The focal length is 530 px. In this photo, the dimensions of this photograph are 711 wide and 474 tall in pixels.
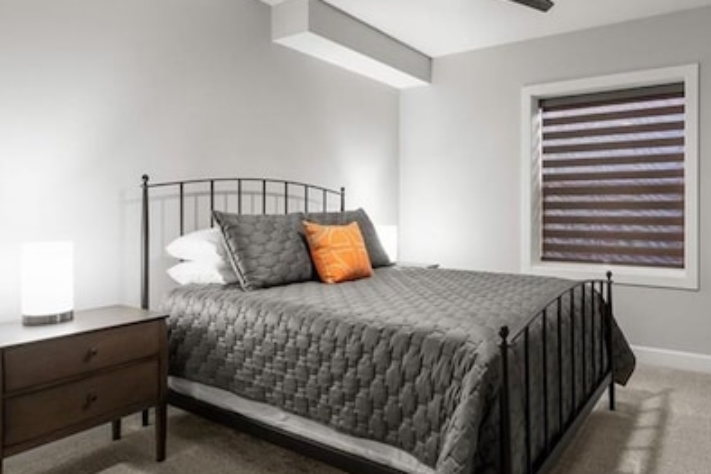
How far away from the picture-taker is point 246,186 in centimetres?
371

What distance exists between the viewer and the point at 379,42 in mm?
4214

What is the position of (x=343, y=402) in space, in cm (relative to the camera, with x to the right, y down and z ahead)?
(-3, 61, 199)

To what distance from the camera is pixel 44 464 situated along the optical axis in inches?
104

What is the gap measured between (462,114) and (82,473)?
12.1 ft

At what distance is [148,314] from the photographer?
2596 millimetres

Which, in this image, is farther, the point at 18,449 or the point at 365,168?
the point at 365,168

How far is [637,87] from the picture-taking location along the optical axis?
374 cm

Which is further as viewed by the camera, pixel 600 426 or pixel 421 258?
pixel 421 258

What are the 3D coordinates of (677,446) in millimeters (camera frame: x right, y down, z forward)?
(1557, 1012, 2386)

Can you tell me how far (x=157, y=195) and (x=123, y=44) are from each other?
83 cm

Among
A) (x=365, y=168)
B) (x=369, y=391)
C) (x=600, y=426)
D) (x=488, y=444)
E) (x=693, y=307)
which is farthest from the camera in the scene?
(x=365, y=168)

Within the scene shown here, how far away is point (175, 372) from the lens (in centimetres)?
277

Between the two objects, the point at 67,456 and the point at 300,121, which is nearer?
the point at 67,456

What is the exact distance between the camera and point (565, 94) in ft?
13.4

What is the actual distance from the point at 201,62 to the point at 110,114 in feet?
2.22

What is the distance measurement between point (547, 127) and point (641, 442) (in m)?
2.72

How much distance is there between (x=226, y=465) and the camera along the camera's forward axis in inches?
98.5

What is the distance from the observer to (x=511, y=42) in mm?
4289

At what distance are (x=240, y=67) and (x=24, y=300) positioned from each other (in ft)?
6.38

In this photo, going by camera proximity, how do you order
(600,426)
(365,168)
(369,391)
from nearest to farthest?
(369,391) → (600,426) → (365,168)

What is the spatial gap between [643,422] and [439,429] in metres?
1.64

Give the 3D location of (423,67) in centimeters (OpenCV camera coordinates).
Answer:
(63, -154, 472)
